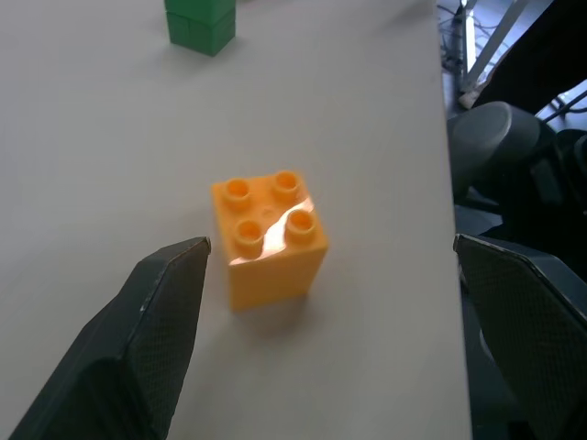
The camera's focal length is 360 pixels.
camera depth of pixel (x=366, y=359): 114 millimeters
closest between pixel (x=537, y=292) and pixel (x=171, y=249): Pixel (x=537, y=292)
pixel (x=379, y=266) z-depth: 133 millimeters
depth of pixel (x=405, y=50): 227 millimeters
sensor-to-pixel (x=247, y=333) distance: 112 millimeters
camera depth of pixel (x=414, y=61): 221 millimeters
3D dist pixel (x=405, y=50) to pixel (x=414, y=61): 12 millimeters
